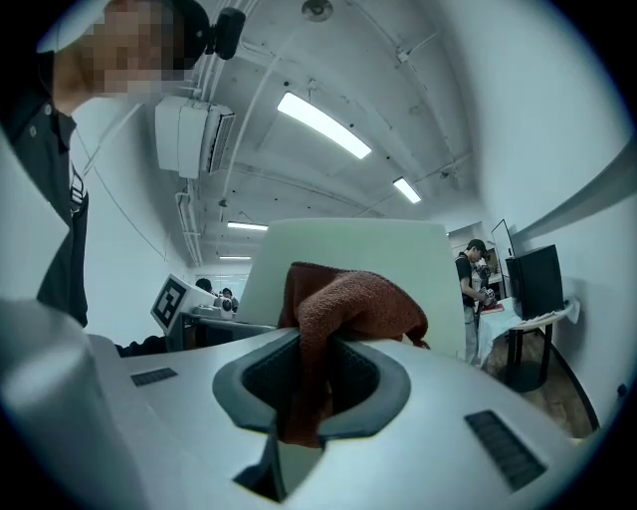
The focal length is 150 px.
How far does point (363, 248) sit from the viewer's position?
0.164 meters

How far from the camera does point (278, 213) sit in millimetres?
4355

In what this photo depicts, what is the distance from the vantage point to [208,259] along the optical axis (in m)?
5.017

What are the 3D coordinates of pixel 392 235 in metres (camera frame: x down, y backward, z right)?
(-0.020, -0.165, 0.090)

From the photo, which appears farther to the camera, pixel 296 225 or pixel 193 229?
pixel 193 229

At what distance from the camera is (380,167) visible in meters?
2.707

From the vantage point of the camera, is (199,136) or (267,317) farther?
(199,136)

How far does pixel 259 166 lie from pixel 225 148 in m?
1.025

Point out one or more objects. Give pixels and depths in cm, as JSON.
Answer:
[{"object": "green box", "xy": [347, 258], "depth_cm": 16.1}, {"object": "cloth", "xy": [343, 309], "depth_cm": 8.9}]

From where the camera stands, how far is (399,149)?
2.171 meters

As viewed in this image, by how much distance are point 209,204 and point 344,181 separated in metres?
3.475

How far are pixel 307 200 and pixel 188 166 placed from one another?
286.8cm

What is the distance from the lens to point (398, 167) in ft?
8.799

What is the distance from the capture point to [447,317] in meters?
0.110

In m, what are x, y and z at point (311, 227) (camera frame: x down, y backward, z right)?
(-0.032, -0.194, -0.006)

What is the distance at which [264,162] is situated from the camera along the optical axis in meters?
2.373

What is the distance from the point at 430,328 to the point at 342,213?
4.846 meters

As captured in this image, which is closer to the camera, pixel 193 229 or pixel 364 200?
pixel 193 229
